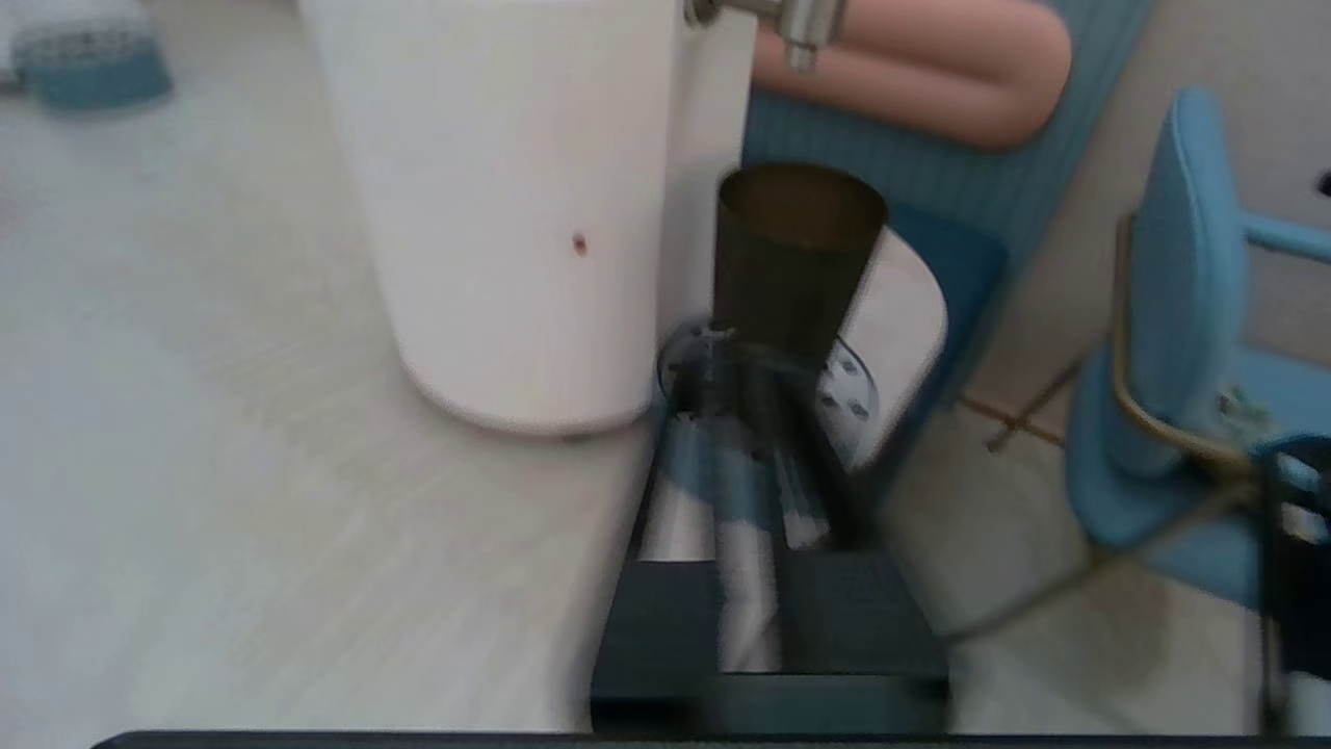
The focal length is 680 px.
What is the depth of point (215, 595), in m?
0.31
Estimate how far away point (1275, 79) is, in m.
0.94
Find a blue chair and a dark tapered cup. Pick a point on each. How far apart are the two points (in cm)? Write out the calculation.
Blue chair: at (1175, 313), depth ≈ 65.8 cm
Dark tapered cup: at (796, 261), depth ≈ 27.5 cm
Difference in the image plane ≈ 45.5 cm
Depth difference = 65.8 − 27.5 = 38.3 cm
Distance = √(difference in the image plane² + depth difference²) = √(45.5² + 38.3²) = 59.5 cm
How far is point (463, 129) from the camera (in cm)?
26.6
